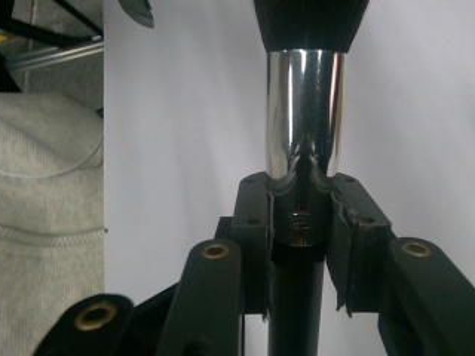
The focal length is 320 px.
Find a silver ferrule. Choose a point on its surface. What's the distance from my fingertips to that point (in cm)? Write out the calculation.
Where the fingertips would meet: at (295, 196), depth ~ 11.2 cm
Silver ferrule: at (303, 70), depth ~ 7.5 cm
Ahead = object depth - fingertip depth = 7.5 - 11.2 = -3.7 cm
Right of the fingertips ~ -0.1 cm
Down from the fingertips ~ -3.1 cm
Straight-line distance = sqrt(ahead**2 + right**2 + down**2) = sqrt((-3.7)**2 + (-0.1)**2 + (-3.1)**2) = 4.8 cm
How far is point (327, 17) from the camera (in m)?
0.071
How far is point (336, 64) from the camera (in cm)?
7.6
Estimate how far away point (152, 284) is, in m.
0.195
